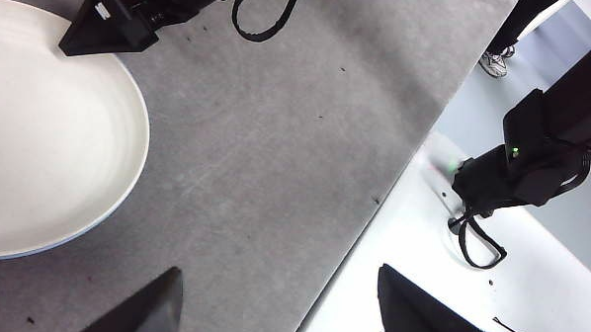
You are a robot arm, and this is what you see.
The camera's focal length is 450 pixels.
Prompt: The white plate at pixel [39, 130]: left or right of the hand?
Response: left

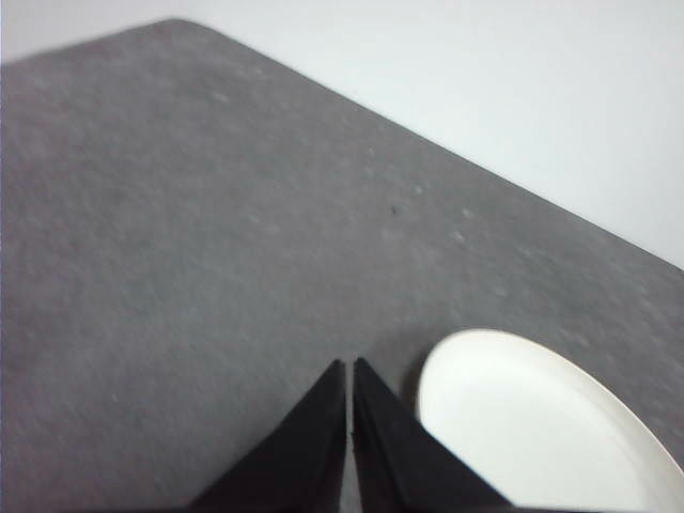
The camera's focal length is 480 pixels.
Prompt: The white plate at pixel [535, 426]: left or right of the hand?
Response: right

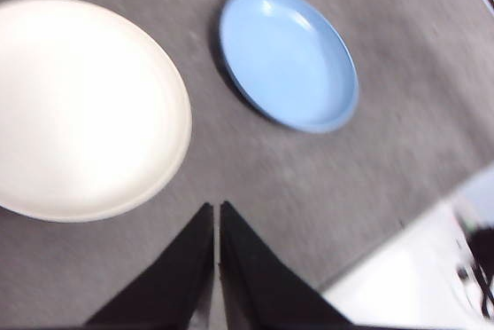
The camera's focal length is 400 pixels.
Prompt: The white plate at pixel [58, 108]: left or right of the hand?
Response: left

